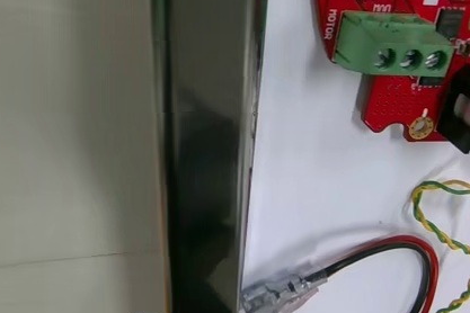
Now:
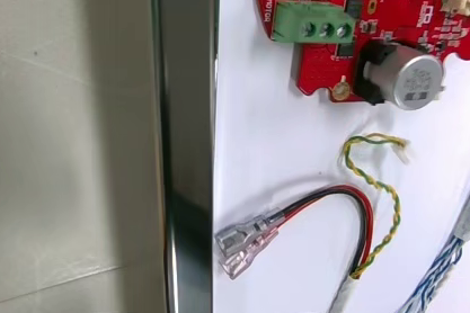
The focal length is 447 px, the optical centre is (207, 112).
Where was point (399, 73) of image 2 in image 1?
out of view
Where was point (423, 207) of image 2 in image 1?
out of view
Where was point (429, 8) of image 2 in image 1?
out of view
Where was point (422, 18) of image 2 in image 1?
out of view
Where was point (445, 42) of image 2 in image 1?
out of view
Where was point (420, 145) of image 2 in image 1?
out of view
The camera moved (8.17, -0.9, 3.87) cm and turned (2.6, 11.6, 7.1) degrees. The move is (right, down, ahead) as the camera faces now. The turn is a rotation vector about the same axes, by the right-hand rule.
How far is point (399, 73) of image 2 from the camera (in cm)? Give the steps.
Match in image 1: out of view, so can't triangulate
Estimated depth: about 11.9 cm
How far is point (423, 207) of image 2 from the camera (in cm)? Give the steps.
Match in image 1: out of view, so can't triangulate
Estimated depth: about 18.8 cm
